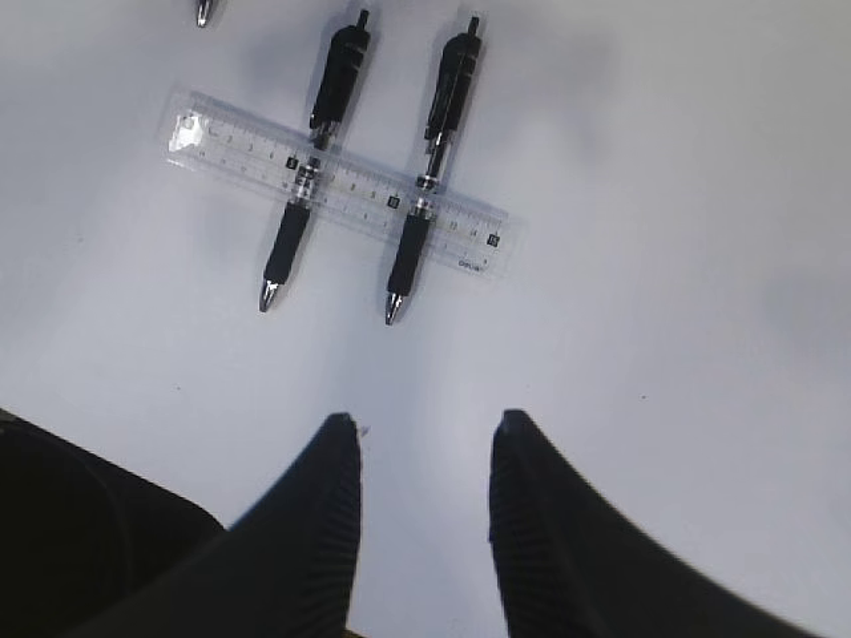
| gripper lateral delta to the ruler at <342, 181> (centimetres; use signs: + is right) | -3.3 |
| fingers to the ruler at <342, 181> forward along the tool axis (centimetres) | 20.1 |
